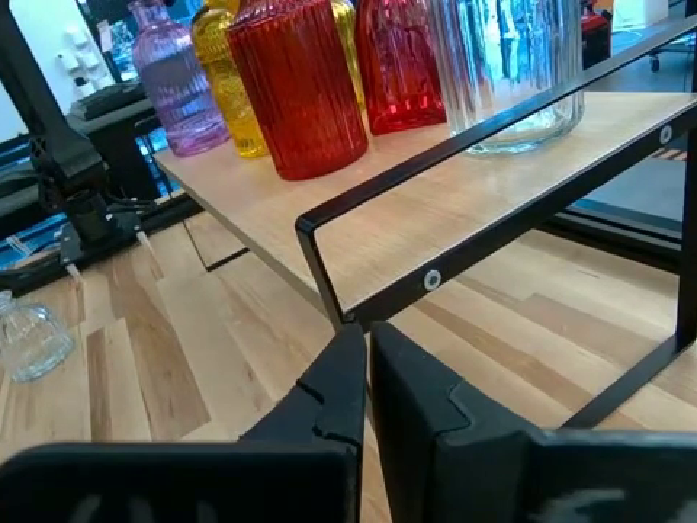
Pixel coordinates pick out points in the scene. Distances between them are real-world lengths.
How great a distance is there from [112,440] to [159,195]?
2.711 feet

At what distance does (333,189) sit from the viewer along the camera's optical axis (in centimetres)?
25.0

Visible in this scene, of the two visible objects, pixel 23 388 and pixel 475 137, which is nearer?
pixel 475 137

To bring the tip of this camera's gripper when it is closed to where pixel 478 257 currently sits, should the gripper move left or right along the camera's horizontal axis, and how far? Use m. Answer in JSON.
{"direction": "right", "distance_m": 0.043}

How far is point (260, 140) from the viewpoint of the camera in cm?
34.0

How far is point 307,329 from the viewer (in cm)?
40.0

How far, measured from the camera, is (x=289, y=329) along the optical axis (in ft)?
1.336

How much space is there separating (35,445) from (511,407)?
0.360 meters

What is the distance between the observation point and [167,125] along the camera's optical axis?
43.1 centimetres

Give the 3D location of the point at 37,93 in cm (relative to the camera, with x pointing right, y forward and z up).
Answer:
(-39.1, 56.5, 21.1)

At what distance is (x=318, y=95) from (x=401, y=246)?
124 mm

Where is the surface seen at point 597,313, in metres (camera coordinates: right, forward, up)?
(0.169, 0.330, -0.035)

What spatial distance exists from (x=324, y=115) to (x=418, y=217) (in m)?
0.104

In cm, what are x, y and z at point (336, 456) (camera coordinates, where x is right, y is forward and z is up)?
(-0.1, 3.5, -1.5)

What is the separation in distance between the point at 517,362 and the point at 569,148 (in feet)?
0.505

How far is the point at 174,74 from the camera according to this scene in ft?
1.323

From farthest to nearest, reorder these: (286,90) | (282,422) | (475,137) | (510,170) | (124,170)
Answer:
1. (124,170)
2. (286,90)
3. (510,170)
4. (475,137)
5. (282,422)

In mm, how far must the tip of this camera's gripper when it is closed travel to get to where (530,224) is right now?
102

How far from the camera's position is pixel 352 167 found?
0.890 feet

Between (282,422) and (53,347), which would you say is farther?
(53,347)

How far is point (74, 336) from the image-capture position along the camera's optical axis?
1.649 ft

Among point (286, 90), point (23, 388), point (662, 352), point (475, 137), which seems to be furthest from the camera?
point (23, 388)

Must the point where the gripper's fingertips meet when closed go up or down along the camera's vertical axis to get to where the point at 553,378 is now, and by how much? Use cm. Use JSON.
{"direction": "down", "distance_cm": 5.2}

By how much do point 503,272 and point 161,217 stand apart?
53.8 centimetres

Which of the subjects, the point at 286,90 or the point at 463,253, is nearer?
the point at 463,253

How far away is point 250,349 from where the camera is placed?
1.303 feet

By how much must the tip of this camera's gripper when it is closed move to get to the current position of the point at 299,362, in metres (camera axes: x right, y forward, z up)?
(-0.042, 0.256, -0.060)
